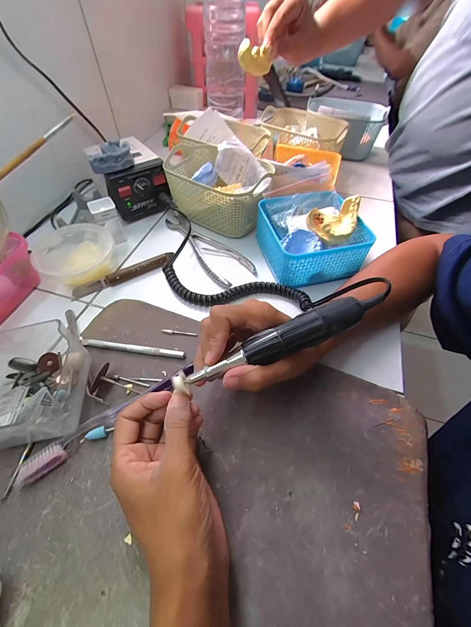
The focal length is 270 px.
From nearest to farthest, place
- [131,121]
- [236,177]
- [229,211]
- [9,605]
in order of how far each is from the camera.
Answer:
[9,605] → [229,211] → [236,177] → [131,121]

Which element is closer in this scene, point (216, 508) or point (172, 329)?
point (216, 508)

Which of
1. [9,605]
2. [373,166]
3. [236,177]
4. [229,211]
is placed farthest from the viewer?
[373,166]

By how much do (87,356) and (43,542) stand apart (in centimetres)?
15.7

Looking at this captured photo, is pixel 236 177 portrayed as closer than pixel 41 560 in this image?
No

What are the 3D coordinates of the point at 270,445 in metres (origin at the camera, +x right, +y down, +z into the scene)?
(0.034, 0.126, 0.256)

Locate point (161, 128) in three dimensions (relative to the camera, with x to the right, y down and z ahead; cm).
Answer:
(-20.1, -50.3, 72.4)

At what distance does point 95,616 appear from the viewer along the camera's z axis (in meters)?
0.188

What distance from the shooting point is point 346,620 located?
0.621 feet

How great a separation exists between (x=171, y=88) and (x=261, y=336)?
80.5cm

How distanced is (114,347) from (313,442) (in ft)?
0.785

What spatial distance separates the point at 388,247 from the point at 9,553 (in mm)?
696

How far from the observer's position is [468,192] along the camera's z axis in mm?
452

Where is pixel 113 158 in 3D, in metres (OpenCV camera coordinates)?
(-0.179, -0.228, 0.394)

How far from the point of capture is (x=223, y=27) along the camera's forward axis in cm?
52.5

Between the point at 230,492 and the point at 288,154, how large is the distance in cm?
55.6

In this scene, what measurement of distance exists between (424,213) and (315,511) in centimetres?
55.5

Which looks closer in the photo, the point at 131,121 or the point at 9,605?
the point at 9,605

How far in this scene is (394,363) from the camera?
0.311 m

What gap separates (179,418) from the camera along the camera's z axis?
20.5cm

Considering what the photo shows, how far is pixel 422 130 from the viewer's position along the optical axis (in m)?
0.462

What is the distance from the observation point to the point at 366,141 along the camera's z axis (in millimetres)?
597

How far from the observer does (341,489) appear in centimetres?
23.6
